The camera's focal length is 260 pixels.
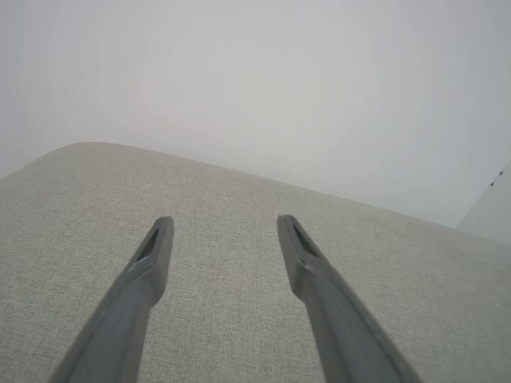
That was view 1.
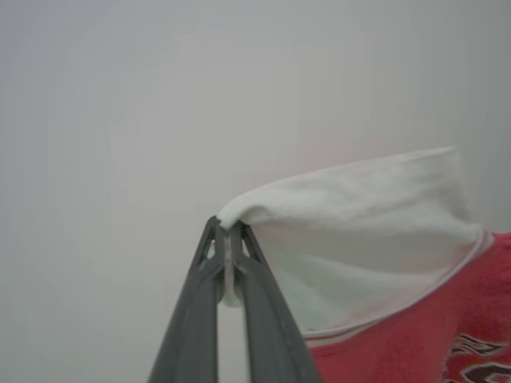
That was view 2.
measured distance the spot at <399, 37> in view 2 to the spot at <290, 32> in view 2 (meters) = 0.13
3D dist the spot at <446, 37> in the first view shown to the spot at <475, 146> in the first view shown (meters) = 0.32
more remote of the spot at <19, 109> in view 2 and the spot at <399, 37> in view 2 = spot at <399, 37> in view 2
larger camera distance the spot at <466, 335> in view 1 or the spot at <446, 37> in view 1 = spot at <446, 37> in view 1
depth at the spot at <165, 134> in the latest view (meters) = 0.30
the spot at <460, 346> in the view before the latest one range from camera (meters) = 0.27
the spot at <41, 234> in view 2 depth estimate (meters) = 0.29
